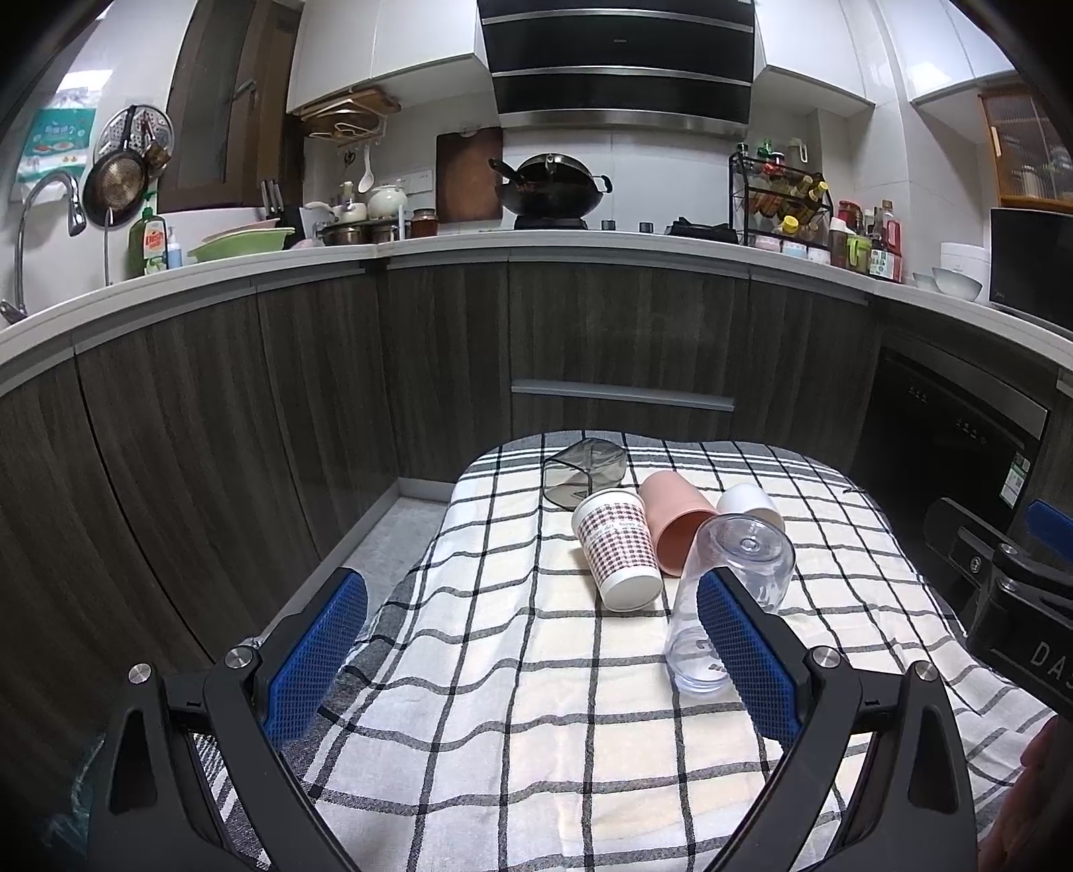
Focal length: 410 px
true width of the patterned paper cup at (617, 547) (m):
0.058
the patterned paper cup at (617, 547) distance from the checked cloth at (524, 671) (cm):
12.4
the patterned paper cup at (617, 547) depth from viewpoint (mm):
326
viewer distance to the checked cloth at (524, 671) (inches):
10.8
